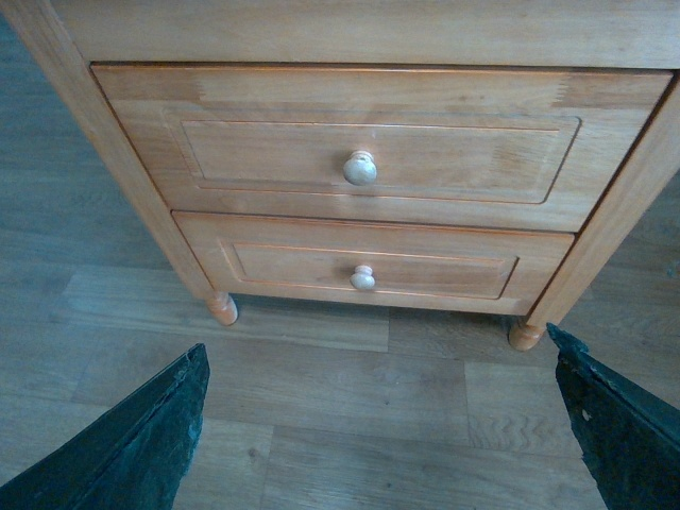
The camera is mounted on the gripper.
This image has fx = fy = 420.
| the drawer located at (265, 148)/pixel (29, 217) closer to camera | The drawer located at (265, 148) |
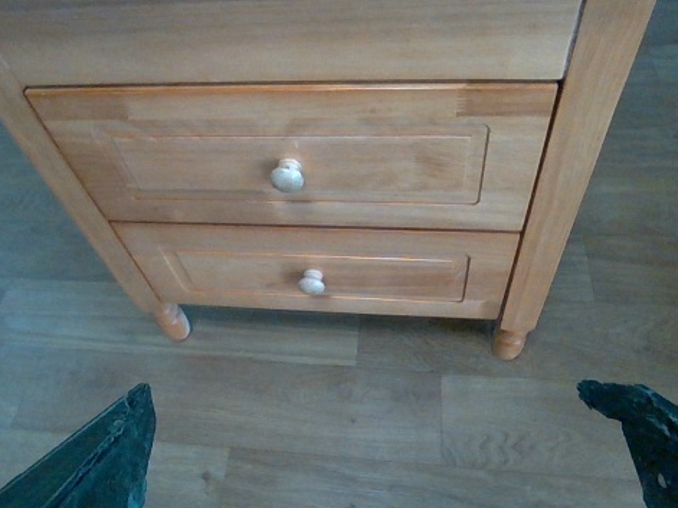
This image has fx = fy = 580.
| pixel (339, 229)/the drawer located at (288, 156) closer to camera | The drawer located at (288, 156) |
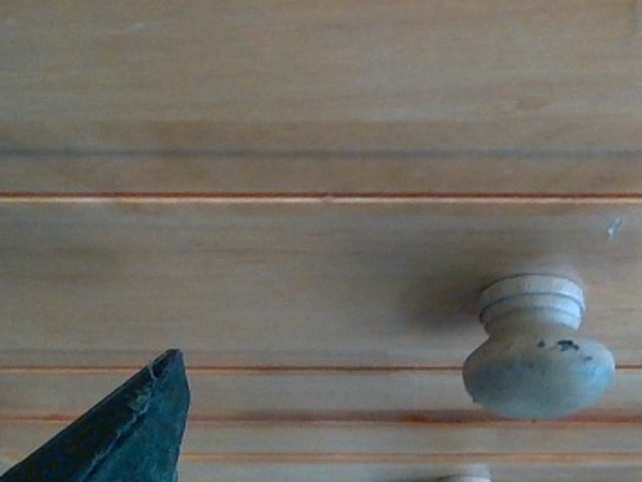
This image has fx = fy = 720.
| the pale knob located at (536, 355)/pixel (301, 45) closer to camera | Pixel (301, 45) |
